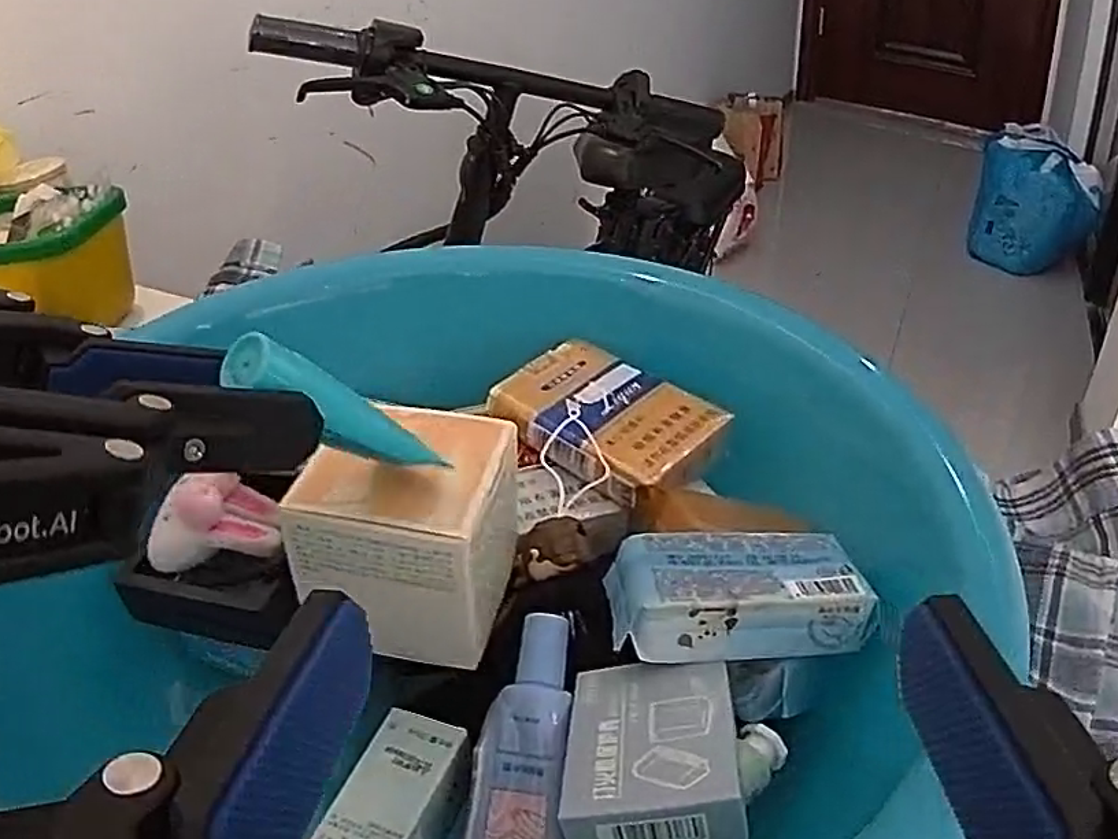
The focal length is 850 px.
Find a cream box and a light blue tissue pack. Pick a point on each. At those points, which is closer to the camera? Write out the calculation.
Cream box: pixel (414, 549), depth ≈ 21.6 cm
Light blue tissue pack: pixel (743, 590), depth ≈ 24.2 cm
Comparison: 21.6 < 24.2
Closer: cream box
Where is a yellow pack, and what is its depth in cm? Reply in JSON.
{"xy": [619, 425], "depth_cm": 32.1}
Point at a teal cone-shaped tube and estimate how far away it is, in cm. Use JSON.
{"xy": [345, 405], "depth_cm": 21.4}
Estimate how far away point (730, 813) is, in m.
0.188
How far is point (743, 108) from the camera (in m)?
2.728
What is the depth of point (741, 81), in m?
3.083
